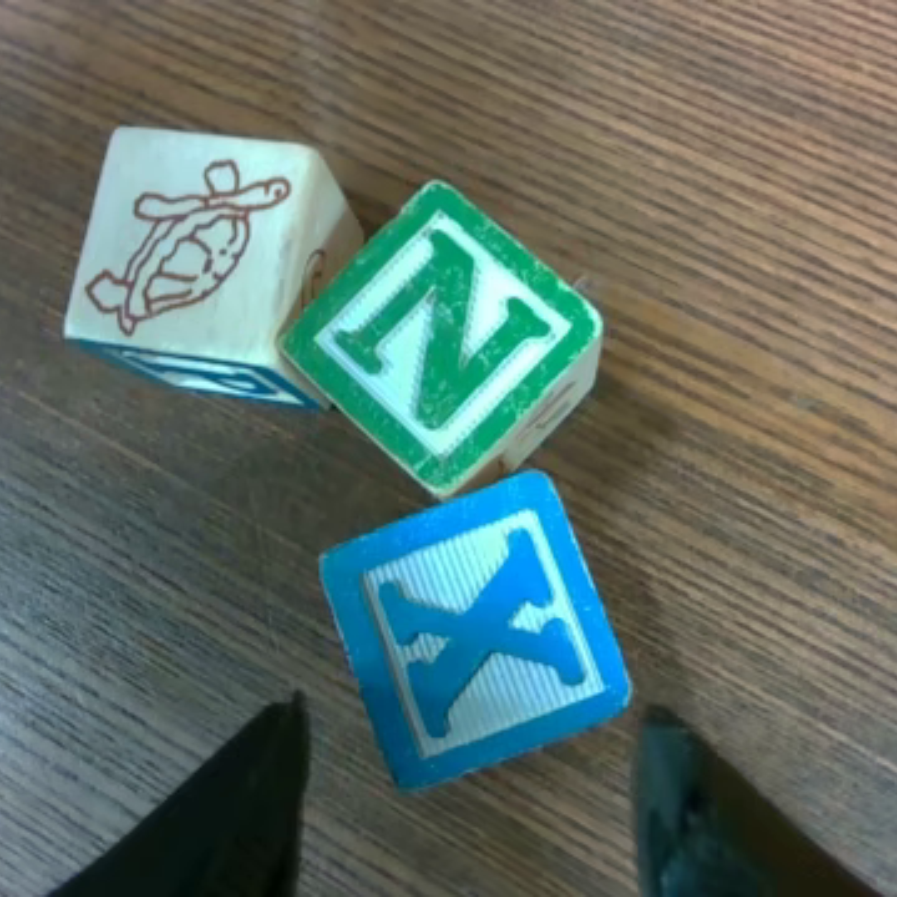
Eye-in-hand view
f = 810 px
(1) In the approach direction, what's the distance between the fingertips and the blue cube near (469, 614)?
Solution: About 0.2 in.
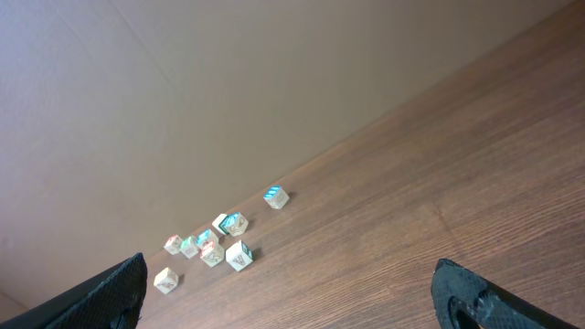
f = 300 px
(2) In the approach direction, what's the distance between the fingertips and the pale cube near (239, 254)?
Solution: About 11.1 in.
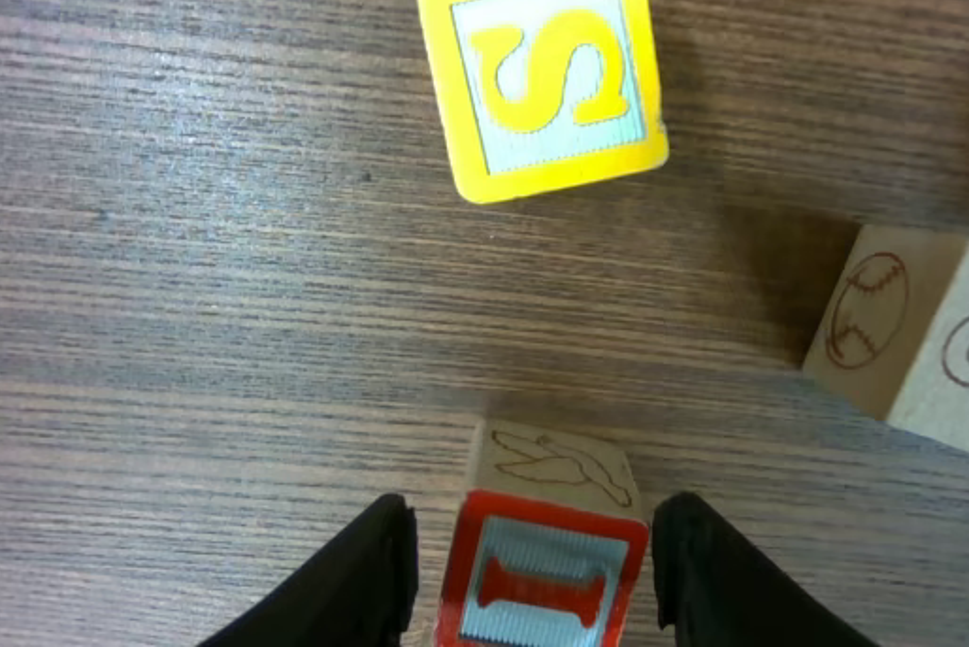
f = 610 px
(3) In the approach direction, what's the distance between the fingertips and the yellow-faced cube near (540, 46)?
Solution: About 0.7 in.
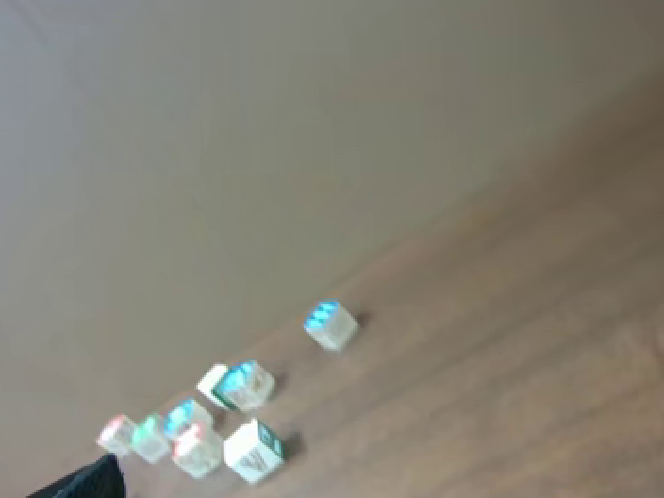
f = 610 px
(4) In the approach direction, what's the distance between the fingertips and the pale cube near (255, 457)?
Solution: About 10.9 in.
